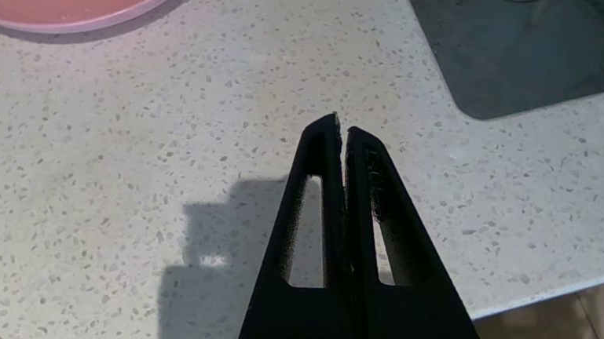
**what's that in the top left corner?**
it's a pink dish, like a plate or shallow bowl, with only part of it in view.

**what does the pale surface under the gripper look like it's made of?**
it looks like speckled stone or a stone-like composite.

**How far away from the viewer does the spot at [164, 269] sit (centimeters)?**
24.7

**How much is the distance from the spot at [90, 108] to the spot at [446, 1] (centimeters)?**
45.5

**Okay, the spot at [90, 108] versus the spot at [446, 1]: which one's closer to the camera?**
spot at [90, 108]

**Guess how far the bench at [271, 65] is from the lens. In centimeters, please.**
29.7

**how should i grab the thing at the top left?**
gently pinch it by the rim

